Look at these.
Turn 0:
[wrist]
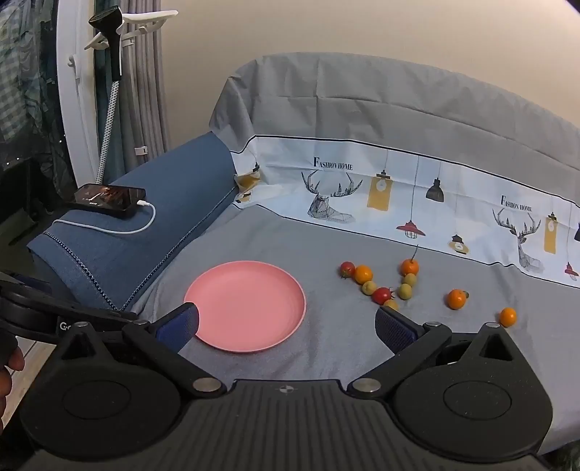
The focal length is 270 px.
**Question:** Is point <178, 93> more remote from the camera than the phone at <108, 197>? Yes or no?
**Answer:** Yes

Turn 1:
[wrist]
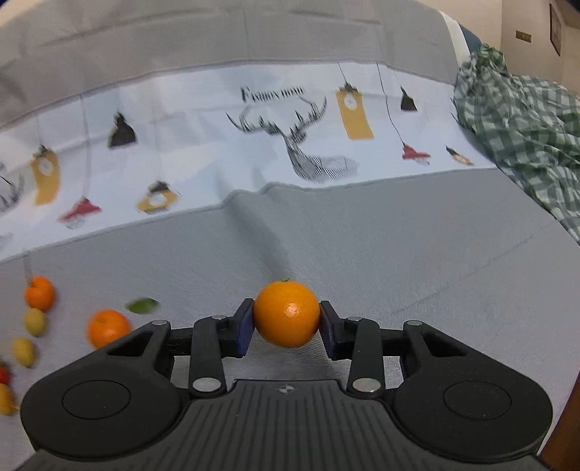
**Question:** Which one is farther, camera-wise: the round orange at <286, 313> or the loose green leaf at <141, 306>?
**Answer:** The loose green leaf is the more distant one.

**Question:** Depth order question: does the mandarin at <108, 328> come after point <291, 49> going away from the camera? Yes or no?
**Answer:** No

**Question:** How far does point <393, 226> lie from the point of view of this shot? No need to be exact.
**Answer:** Point <393, 226> sits about 0.30 metres away.

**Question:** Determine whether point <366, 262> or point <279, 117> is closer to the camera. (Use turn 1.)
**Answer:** Point <366, 262> is closer.

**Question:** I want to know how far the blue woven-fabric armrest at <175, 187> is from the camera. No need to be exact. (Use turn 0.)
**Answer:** It's roughly 0.52 metres from the lens.

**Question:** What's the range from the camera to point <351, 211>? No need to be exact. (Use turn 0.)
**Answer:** About 0.71 metres.

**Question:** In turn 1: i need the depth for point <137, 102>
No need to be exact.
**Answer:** I'd estimate 0.38 metres.

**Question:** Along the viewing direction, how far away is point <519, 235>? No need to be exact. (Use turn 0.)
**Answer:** Roughly 0.58 metres from the viewpoint.

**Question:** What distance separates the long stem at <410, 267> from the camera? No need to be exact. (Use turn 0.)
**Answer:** The camera is 0.51 metres from the long stem at <410, 267>.

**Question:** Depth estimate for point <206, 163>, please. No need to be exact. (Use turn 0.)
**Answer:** Depth: 0.63 metres.

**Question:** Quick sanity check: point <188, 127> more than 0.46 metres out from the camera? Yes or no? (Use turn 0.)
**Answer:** Yes

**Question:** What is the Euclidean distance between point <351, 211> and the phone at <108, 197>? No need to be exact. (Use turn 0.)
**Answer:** I'd say 0.57 metres.

